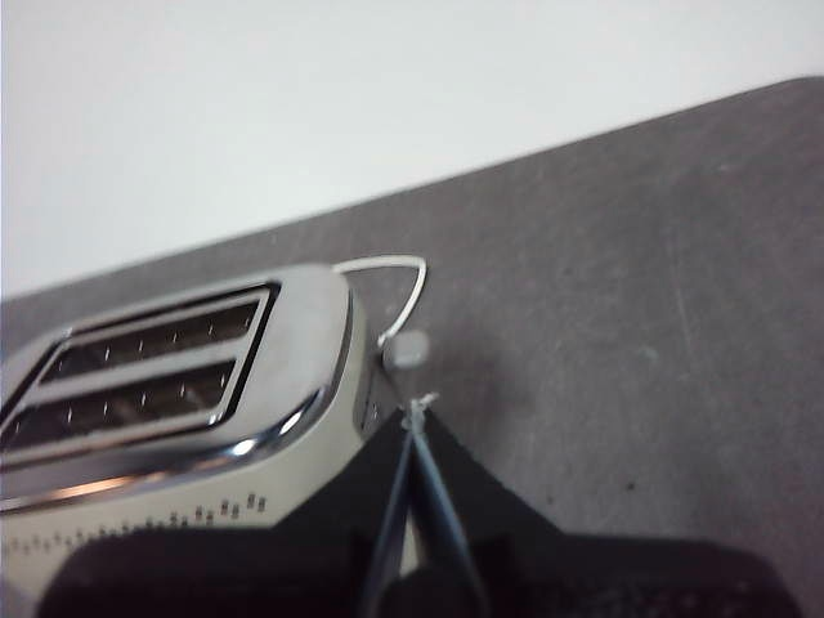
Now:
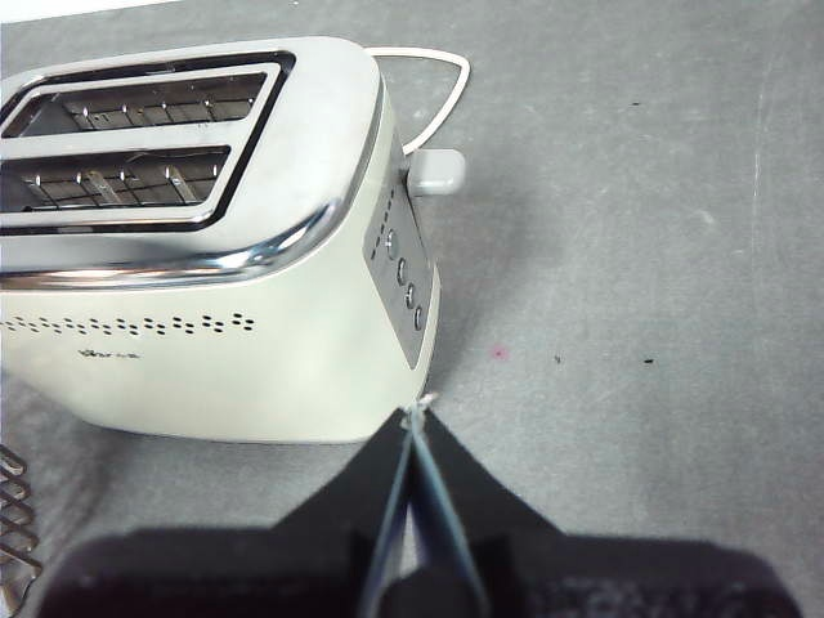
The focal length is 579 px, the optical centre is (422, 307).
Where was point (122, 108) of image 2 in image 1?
[139, 345]
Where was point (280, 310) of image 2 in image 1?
[287, 487]
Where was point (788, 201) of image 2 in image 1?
[713, 327]
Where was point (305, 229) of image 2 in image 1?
[302, 412]
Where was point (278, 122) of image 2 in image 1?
[272, 333]
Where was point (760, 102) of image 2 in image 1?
[668, 252]
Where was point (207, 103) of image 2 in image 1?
[211, 329]
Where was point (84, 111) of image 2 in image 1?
[106, 353]
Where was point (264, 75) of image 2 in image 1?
[257, 300]
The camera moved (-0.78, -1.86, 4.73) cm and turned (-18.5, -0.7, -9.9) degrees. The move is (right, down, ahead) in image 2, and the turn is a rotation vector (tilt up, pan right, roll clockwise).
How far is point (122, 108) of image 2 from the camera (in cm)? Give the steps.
Same point in image 1: (139, 345)
Lens distortion: small
With the camera's turn undone = (139, 345) rotated by (18.5, 0.7, 9.9) degrees = (149, 104)
Disparity in x = 149 - 122 = 27 px
Pixels from centre = 149 - 422 = -273 px
Depth = (focal length * move right - pixels from centre * move ahead) / disparity = (579 * (-0.78) - (-273) * 4.73) / 27 = (-451.62 - (-1291.29)) / 27 = 839.67 / 27 = 31.1 cm
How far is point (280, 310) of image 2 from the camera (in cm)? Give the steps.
Same point in image 1: (287, 487)
Lens distortion: small
With the camera's turn undone = (287, 487) rotated by (18.5, 0.7, 9.9) degrees = (288, 271)
Disparity in y = 271 - 310 = -39 px
Pixels from centre = 271 - 307 = -36 px
Depth = (focal length * move down - pixels from centre * move ahead) / disparity = (579 * (-1.86) - (-36) * 4.73) / (-39) = (-1076.94 - (-170.28)) / (-39) = -906.66 / (-39) = 23.2 cm
